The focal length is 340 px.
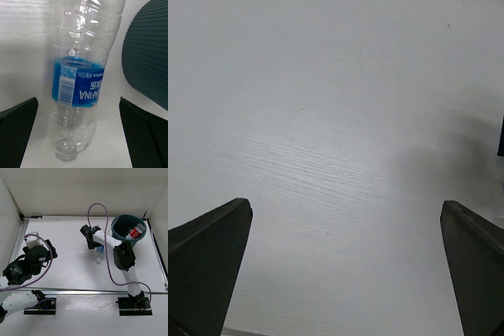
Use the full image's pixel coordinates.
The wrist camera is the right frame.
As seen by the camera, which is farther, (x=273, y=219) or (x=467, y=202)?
(x=467, y=202)

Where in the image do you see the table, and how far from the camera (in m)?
[345, 209], 0.464 m

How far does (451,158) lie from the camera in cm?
51.5

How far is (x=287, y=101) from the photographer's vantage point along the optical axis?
1.589 ft

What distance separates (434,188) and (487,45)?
0.28 m

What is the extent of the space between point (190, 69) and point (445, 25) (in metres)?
0.41

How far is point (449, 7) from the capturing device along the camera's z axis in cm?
58.7

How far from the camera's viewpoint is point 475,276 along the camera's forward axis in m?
0.10

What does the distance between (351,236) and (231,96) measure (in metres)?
0.25

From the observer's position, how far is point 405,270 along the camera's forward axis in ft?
1.51

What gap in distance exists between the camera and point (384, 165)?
0.49 metres

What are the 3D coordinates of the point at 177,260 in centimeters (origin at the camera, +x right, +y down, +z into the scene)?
(-4.2, 2.5, 9.3)

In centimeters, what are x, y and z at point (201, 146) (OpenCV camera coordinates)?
(-17.0, -2.7, 44.7)

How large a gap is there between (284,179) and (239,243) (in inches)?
12.56

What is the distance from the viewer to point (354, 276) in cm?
44.6

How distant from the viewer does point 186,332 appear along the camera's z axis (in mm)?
99

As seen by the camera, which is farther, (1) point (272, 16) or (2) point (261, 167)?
(1) point (272, 16)

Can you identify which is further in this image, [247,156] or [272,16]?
[272,16]
